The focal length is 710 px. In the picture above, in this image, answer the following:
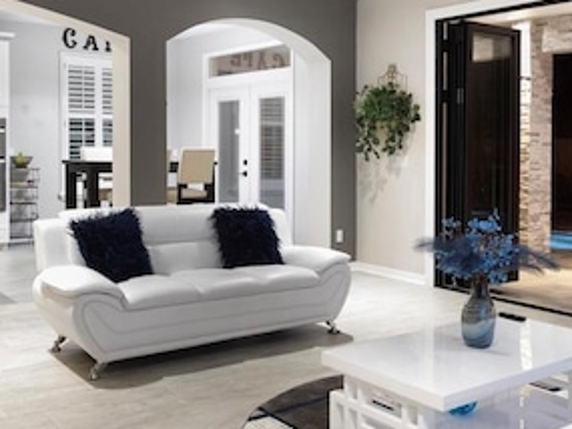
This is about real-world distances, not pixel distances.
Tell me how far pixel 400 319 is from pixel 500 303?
1122mm

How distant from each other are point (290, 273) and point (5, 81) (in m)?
5.23

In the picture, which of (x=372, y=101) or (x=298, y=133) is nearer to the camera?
(x=372, y=101)

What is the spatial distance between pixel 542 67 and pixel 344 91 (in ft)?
8.52

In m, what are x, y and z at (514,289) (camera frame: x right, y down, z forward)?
(2.08, 0.66, 6.69)

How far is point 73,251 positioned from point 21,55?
5.25 m

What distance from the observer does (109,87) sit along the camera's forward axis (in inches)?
377

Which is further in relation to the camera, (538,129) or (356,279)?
(538,129)

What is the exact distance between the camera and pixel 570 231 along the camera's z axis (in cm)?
1146

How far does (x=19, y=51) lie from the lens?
8.75m

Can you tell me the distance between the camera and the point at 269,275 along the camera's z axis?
469cm

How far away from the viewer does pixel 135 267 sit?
179 inches

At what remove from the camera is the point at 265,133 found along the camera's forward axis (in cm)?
935

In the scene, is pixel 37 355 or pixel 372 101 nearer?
pixel 37 355

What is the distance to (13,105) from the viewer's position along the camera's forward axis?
8818 millimetres

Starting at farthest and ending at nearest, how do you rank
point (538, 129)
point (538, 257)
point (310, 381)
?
point (538, 129) → point (310, 381) → point (538, 257)

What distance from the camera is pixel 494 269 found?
10.4 feet

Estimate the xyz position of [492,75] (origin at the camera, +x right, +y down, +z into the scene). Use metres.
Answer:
(2.00, -1.37, 6.89)

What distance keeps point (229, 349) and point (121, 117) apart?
238 centimetres

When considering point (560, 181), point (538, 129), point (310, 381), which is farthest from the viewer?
point (560, 181)

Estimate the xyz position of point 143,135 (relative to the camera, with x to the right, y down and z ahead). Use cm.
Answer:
(-120, -67, 590)

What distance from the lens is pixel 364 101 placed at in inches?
275

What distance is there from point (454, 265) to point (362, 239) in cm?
432
